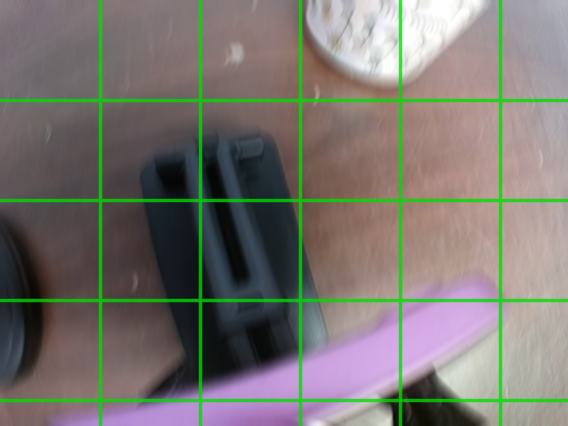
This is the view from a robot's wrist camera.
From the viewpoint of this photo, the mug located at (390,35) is 12.1 cm away.
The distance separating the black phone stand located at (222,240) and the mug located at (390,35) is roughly 12.3 cm.
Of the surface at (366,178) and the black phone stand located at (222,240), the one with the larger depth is the surface at (366,178).
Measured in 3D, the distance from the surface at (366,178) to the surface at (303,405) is 13.1 cm.
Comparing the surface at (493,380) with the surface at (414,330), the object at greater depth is the surface at (493,380).
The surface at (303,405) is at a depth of 5.3 cm.
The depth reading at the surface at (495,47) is 19.6 cm.
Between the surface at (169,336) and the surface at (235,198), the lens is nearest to the surface at (235,198).
